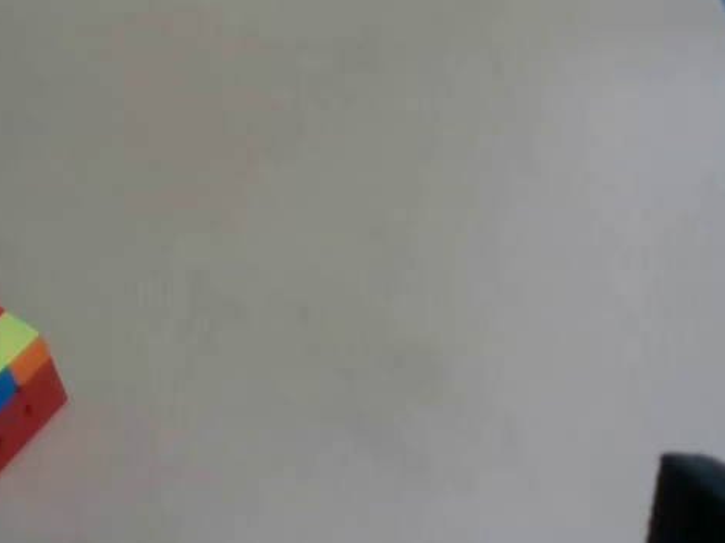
Q: What's the range from the camera to the spot at pixel (x=580, y=57)?
A: 55.5cm
Q: Distance of the spot at pixel (x=601, y=62) relative to the spot at pixel (x=580, y=57)?
A: 1.2cm
Q: how far away is the spot at pixel (x=457, y=410) from the camera in this shot
A: 40.9cm
Q: Check whether the distance from the camera to the spot at pixel (x=601, y=62) exceeds 80cm.
A: no
Q: Would the spot at pixel (x=167, y=391) be more than 70cm from the camera in this shot?
A: no
Q: Along the viewing direction, how far away is the spot at pixel (x=129, y=468)?
A: 38.3cm
Q: distance from camera to the spot at pixel (x=200, y=39)?
A: 54.8cm
